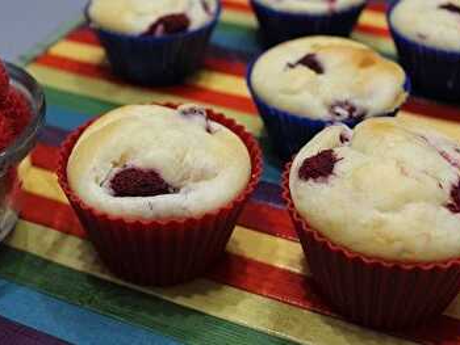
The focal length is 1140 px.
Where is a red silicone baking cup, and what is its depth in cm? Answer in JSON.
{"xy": [166, 235], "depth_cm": 39.3}
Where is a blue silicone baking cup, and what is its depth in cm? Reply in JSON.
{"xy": [295, 123], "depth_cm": 45.7}
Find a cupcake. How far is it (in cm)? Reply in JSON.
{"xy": [161, 186], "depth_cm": 39.5}
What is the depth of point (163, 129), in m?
0.411
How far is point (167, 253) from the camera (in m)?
0.400
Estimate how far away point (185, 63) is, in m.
0.531
